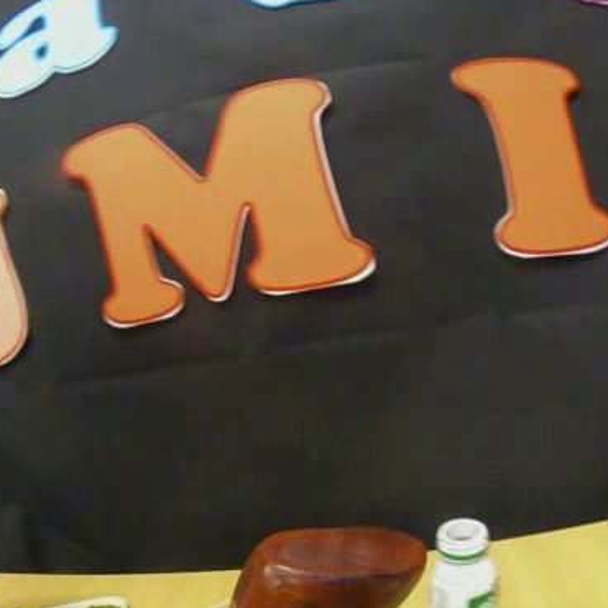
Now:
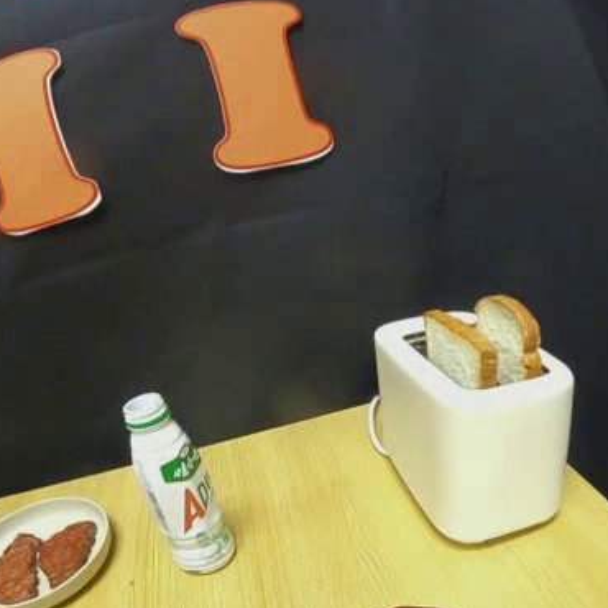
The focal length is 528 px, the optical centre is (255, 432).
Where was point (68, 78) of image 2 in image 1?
[337, 118]
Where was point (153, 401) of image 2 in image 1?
[474, 524]
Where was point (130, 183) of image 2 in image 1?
[398, 251]
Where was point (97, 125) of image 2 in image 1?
[368, 179]
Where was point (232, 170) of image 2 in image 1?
[515, 252]
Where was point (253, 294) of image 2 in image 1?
[522, 390]
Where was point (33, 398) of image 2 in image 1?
[263, 471]
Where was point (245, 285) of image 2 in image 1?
[516, 378]
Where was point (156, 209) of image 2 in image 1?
[425, 285]
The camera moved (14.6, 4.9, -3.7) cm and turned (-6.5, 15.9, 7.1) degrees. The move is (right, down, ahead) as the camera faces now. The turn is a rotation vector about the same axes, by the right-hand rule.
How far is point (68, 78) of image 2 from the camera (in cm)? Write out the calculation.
Same point in image 1: (337, 118)
Lens distortion: too large to triangulate
Estimated depth ≈ 50.9 cm
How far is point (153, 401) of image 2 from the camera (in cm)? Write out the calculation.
Same point in image 1: (474, 524)
Lens distortion: too large to triangulate
Estimated depth ≈ 43.6 cm
